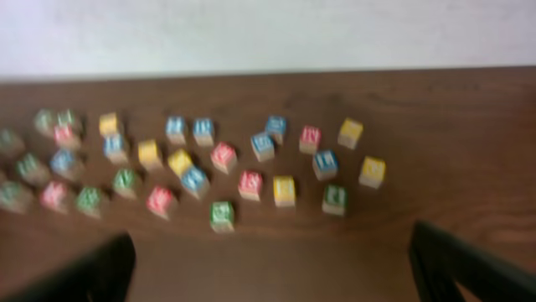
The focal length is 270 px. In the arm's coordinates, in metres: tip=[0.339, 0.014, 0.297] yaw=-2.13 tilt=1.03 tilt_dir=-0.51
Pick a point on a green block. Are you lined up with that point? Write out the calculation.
Green block: at (221, 215)
Going straight down, the gripper lands: below the picture
Error right in the picture ≈ -0.082 m
Error up in the picture ≈ 0.118 m
Picture right, in the arm's axes = (cos(yaw), sin(yaw)) = (cos(-2.13), sin(-2.13)) = (-0.531, -0.848)
Picture up, in the arm's axes = (-sin(yaw), cos(yaw)) = (0.848, -0.531)
Move = error right × picture right + error up × picture up = -0.082 × (-0.531, -0.848) + 0.118 × (0.848, -0.531) = (0.144, 0.007) m
Goal = tip + move = (0.339, 0.014) + (0.144, 0.007) = (0.483, 0.021) m
Distance to move = √(0.144² + 0.007²) = 0.144 m
Lined up (within 0.02 m)? 0.144 ≥ 0.02, so no
